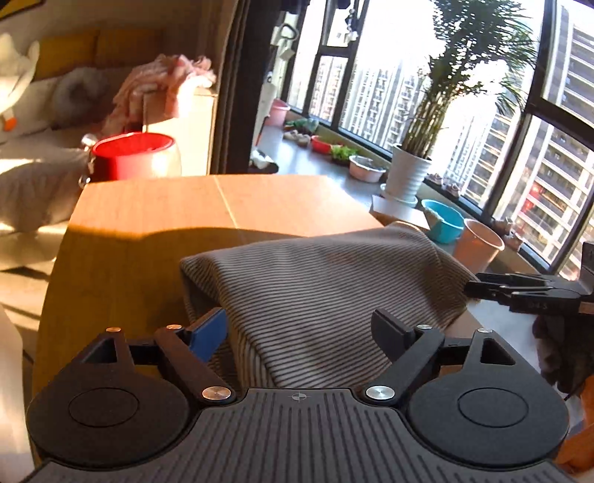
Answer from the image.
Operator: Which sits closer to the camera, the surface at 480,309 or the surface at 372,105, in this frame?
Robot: surface at 480,309
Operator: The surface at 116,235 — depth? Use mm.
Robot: 328
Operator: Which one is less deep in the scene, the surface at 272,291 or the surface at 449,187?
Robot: surface at 272,291
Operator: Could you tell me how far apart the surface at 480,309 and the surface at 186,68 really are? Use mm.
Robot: 1732
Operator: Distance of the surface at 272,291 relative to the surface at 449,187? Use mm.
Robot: 2147
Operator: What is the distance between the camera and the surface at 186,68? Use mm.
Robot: 697
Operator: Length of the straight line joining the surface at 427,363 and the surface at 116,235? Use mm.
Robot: 391
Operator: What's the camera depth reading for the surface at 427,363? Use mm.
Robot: 74
